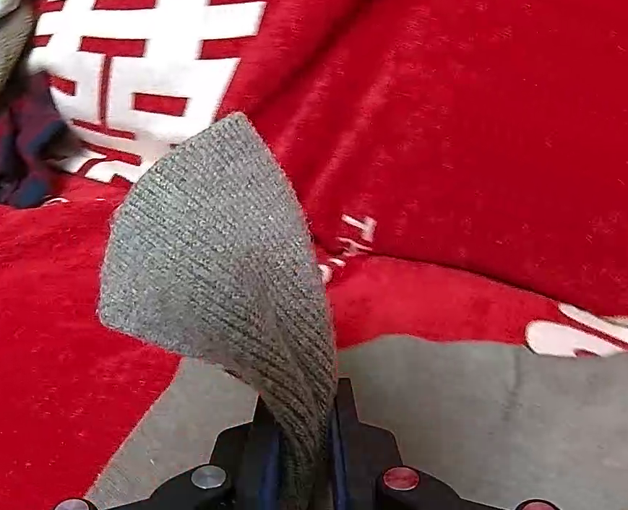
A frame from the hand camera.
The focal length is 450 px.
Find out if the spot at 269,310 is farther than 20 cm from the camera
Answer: No.
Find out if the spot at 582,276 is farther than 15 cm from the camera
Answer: Yes.
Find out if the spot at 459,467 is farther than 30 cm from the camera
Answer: No.
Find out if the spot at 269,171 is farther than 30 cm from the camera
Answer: No.
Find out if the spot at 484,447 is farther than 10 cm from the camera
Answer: Yes.
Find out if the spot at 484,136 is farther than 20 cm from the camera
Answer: Yes.
